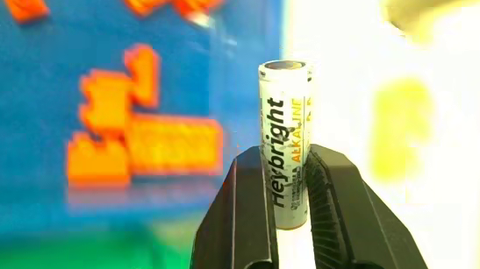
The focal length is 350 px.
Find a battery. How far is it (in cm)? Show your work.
Pixel: (285, 143)
Edge pixels: (261, 145), (310, 145)
Size in the image = 310 - 261 = 49 px
Actual size: about 1.2 cm
Depth = focal length * actual size / size in the image = 350 * 1.2 / 49 = 8.6 cm
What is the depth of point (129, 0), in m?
0.20
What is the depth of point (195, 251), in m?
0.06
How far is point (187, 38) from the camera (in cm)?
22.2
